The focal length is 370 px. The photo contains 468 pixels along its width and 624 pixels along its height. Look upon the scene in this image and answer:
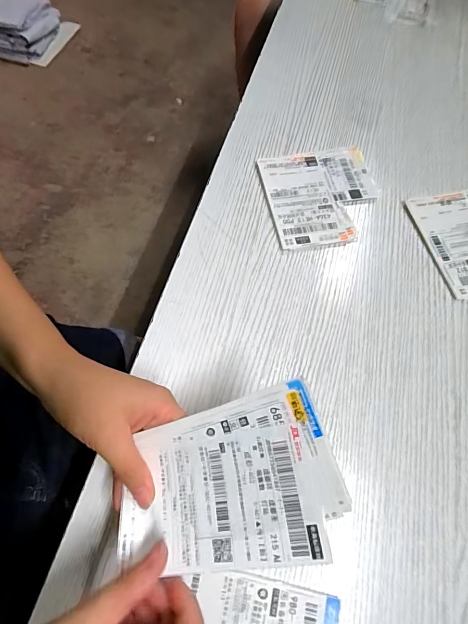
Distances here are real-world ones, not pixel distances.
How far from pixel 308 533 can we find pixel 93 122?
1544mm

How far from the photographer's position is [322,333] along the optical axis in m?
0.36

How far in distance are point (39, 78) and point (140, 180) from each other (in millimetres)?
699

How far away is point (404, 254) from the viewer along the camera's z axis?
41.0 cm

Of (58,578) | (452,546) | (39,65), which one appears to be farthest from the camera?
(39,65)

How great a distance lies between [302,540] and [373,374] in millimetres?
178

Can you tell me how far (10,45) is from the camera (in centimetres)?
139.4

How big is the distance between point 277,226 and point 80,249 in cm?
92.0

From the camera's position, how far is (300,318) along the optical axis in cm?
36.9

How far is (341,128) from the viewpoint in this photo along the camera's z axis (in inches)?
19.43

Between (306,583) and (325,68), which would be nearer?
(306,583)

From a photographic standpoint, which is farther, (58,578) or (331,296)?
(331,296)

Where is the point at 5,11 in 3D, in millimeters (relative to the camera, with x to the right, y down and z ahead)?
(-852, -1118, 1324)

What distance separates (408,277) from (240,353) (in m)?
0.20

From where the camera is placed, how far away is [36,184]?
3.986 feet

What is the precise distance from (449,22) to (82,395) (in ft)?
2.64

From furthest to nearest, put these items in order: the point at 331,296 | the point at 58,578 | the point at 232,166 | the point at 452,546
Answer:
the point at 232,166
the point at 331,296
the point at 452,546
the point at 58,578

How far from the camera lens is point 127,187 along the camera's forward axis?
1235mm

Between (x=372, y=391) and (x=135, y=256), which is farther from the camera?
(x=135, y=256)

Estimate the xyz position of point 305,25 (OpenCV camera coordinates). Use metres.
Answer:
(0.113, -0.456, 0.582)

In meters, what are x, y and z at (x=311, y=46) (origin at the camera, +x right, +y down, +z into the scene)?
(0.119, -0.406, 0.560)

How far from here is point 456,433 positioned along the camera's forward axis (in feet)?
1.10

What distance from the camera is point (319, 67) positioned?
54.0 cm
